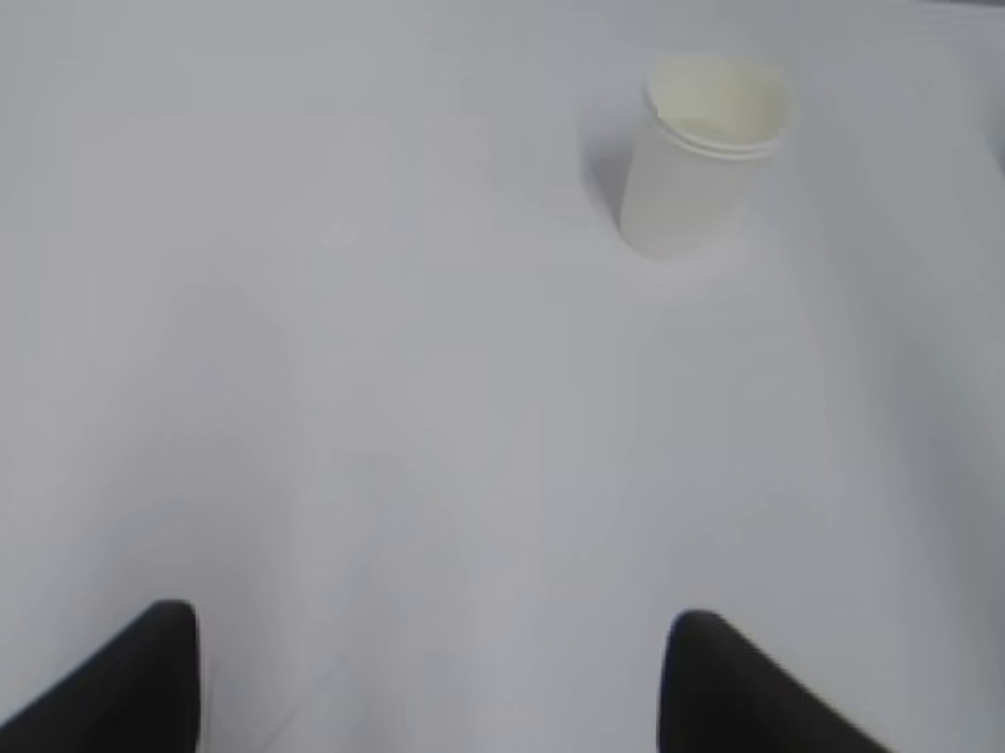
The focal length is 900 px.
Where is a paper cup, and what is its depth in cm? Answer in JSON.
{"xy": [719, 110], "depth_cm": 46.2}
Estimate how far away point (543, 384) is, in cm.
42.7
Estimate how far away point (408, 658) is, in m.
0.35
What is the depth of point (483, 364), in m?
0.43
